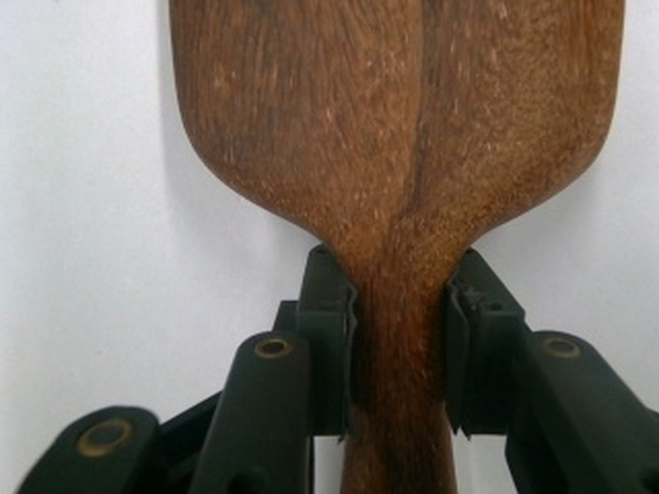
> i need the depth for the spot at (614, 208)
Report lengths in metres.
It's 0.11 metres away.
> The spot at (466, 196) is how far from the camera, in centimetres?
Depth: 7 centimetres.
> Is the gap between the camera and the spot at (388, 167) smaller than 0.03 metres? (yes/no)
no
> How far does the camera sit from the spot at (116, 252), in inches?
The spot at (116, 252) sits about 5 inches away.
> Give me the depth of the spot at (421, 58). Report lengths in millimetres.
Its depth is about 66 millimetres.
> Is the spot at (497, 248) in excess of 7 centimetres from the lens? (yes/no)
yes
